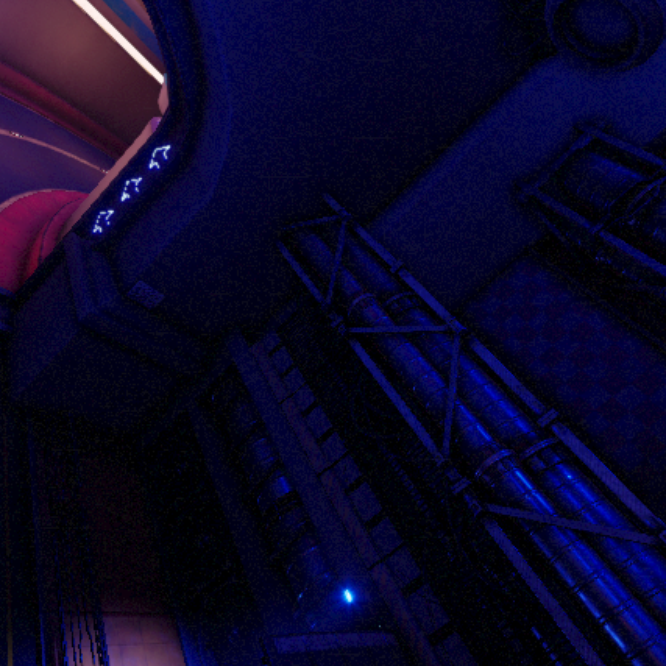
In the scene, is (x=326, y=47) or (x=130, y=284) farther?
(x=130, y=284)

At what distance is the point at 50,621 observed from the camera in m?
10.1

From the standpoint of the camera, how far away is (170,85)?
1565 cm

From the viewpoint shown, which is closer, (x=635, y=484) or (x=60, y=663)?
(x=60, y=663)

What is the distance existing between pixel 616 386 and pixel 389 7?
35.5 feet

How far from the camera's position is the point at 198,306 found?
15356 millimetres

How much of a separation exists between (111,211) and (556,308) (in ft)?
46.3

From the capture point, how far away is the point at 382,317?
463 inches

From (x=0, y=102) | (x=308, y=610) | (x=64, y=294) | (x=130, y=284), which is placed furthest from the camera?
(x=0, y=102)

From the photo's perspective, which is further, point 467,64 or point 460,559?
point 467,64

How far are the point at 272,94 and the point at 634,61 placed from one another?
813 centimetres

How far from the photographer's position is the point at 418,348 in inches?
468

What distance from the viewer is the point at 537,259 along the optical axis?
615 inches

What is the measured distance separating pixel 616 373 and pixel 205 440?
11468 millimetres

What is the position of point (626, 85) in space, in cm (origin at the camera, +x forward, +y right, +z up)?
(1511, 822, 693)

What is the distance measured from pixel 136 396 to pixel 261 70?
1021 cm

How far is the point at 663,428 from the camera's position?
12.1 m

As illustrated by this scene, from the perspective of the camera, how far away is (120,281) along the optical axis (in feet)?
46.5

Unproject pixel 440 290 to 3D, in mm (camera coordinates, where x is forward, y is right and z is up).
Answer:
(16172, 3370, 1276)

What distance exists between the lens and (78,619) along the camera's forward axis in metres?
9.98

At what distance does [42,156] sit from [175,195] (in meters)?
23.6

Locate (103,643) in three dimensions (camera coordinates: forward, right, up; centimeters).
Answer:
(932, -458, -621)

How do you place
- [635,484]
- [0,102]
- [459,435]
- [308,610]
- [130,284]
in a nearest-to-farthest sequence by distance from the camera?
[459,435] < [308,610] < [635,484] < [130,284] < [0,102]
